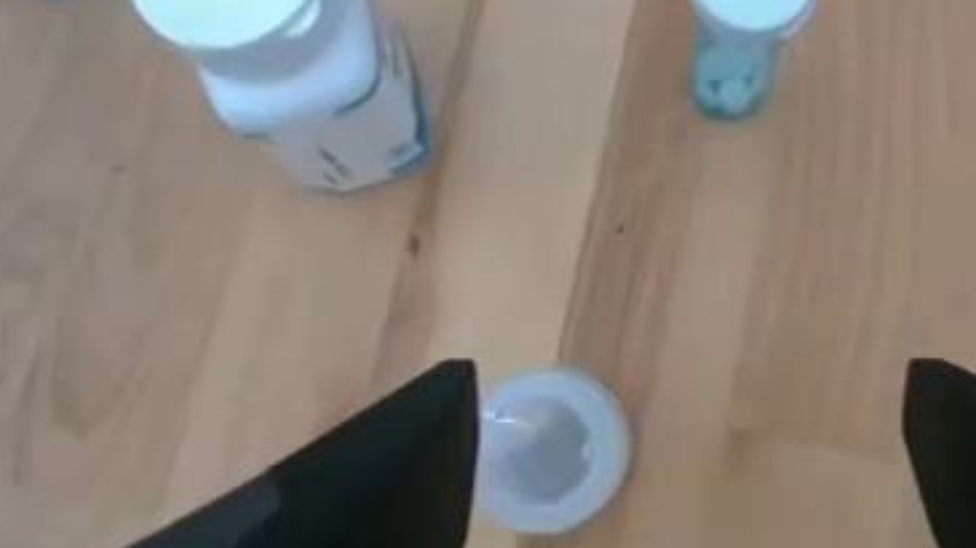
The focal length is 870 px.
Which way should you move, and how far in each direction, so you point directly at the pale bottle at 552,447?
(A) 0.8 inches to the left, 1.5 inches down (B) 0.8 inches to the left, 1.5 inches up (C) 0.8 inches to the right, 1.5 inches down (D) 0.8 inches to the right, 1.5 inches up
A
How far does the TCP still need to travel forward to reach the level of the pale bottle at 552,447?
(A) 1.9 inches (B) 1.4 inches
A
